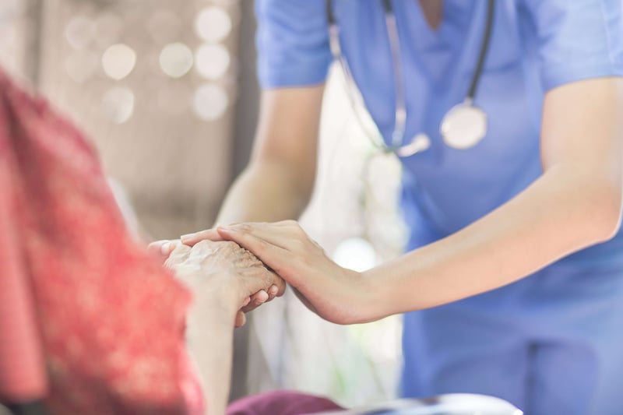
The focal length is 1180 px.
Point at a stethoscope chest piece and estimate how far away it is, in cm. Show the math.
Location: (463, 126)
Edges: (447, 145), (479, 108)
Apparent size = √((479 - 447)² + (145 - 108)²) = 49 px
Actual size ≈ 4.5 cm
Distance from the camera = focal length × actual size / apparent size = 1180 × 4.5 / 49 = 108.4 cm
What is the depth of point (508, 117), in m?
1.10
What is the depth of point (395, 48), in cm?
112.9
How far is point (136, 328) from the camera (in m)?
0.69
